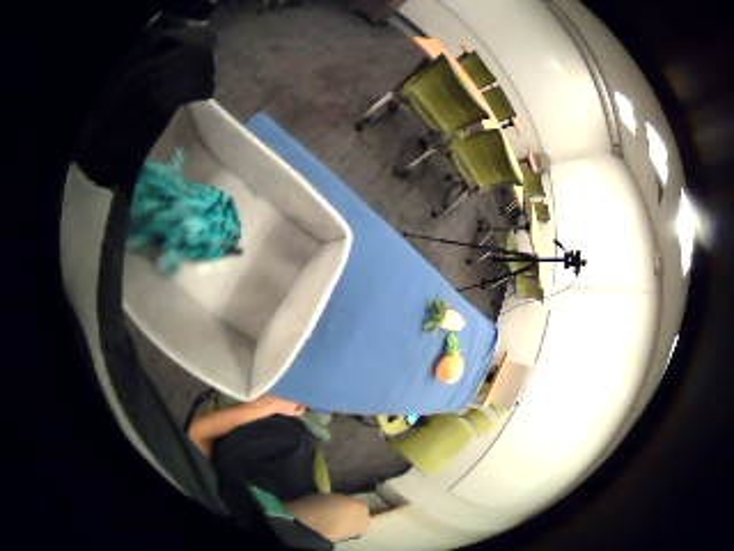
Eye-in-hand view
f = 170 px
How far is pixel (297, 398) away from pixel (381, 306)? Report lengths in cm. 26.0cm
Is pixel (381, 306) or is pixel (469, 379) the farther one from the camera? pixel (469, 379)
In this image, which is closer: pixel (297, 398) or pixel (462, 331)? pixel (297, 398)
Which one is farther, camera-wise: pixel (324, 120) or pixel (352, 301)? pixel (324, 120)
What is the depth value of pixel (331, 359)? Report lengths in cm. 30.7cm
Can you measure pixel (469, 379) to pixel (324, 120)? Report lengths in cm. 162.5cm
